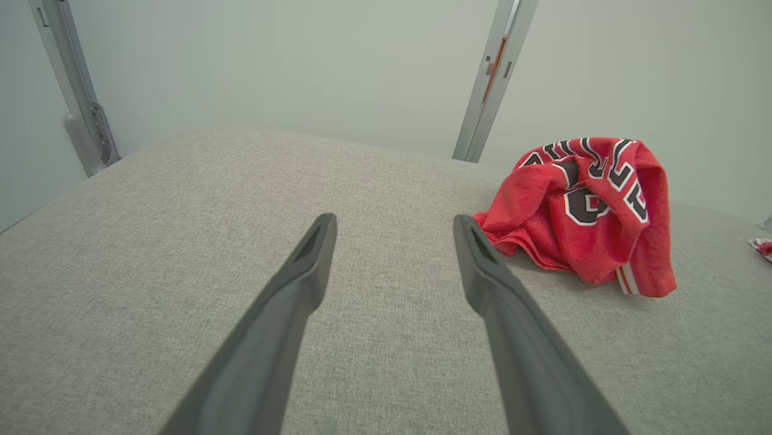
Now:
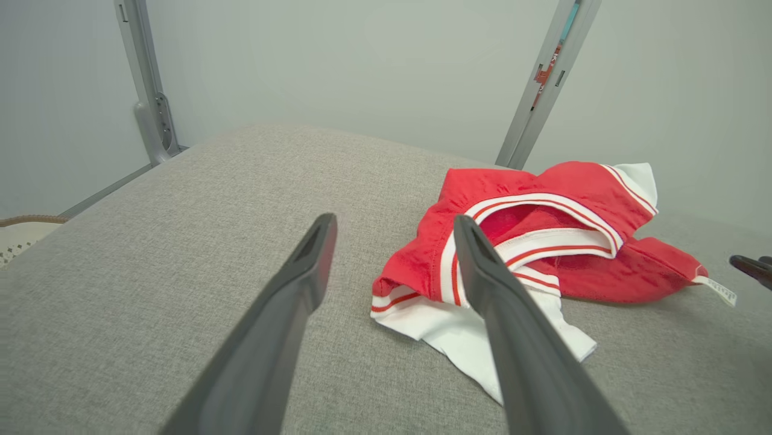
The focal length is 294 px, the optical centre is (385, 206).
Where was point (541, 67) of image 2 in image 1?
[489, 60]
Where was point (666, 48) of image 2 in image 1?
[604, 36]
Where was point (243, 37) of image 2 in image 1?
[180, 37]
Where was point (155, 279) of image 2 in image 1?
[66, 310]
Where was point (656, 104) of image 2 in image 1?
[598, 91]
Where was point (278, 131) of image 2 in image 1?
[218, 136]
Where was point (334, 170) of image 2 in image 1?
[276, 174]
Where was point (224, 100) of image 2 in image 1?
[165, 106]
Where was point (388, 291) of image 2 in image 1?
moved
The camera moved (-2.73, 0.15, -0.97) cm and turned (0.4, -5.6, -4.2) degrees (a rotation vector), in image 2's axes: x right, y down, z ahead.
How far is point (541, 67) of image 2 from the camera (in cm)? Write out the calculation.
In image 1: (489, 60)
Lens distortion: small
Corrected for the turn = (489, 60) rotated by (-0.4, 5.6, 4.2) degrees = (533, 66)
Disparity in x = 533 − 541 = -8 px, too small to triangulate
Depth ≈ 64.2 cm
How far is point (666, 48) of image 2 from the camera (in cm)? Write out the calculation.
In image 1: (604, 36)
Lens distortion: too large to triangulate
Depth ≈ 58.0 cm
